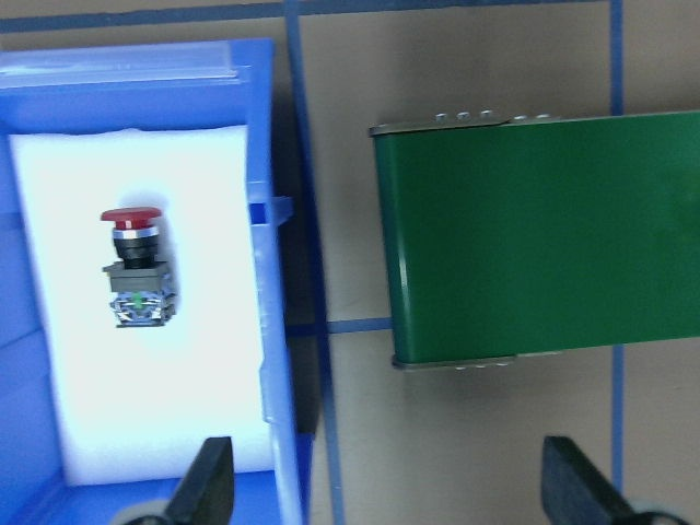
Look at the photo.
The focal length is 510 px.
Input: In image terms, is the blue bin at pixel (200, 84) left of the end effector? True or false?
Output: True
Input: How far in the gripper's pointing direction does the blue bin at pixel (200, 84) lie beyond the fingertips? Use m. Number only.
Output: 0.167
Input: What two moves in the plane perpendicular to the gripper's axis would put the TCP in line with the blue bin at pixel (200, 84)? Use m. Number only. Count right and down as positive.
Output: -0.107, -0.150
